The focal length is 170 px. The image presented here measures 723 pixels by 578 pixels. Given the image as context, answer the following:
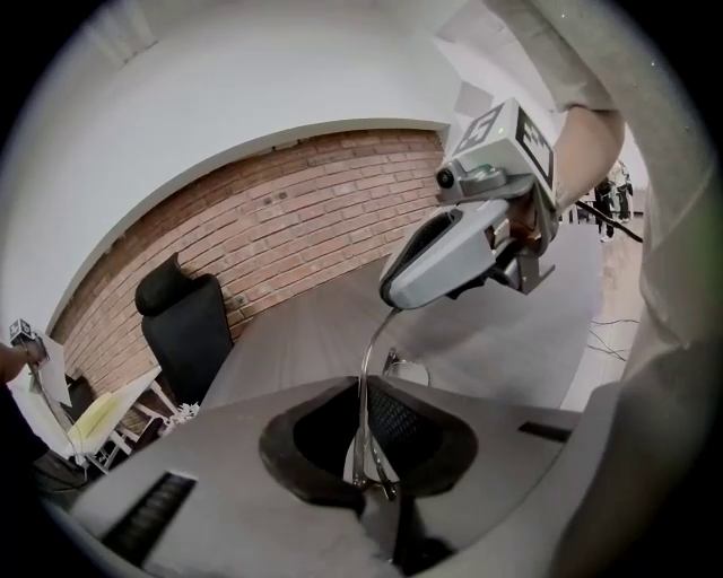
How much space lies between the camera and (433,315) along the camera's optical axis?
274mm

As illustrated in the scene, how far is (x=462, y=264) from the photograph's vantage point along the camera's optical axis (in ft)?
0.33

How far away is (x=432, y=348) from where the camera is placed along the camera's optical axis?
0.21m

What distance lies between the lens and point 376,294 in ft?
1.45

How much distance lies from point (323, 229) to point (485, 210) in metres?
0.76

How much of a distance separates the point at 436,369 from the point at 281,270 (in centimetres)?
73.4

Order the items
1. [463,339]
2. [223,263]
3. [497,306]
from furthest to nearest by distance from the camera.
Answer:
[223,263] > [497,306] > [463,339]

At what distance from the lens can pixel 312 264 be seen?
0.77 meters

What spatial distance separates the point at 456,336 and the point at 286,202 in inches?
31.83

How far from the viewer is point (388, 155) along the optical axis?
803 mm

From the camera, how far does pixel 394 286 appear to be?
0.365 ft

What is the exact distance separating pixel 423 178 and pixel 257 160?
908mm

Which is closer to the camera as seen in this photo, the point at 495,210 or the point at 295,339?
the point at 495,210

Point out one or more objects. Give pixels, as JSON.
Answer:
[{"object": "black chair", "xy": [186, 321]}]

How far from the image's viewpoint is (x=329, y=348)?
0.28 metres

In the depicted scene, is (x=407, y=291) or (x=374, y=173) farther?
(x=374, y=173)

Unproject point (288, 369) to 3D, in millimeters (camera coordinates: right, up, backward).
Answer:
(-126, -137, -259)

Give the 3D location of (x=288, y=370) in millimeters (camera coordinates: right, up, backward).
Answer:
(-125, -137, -255)
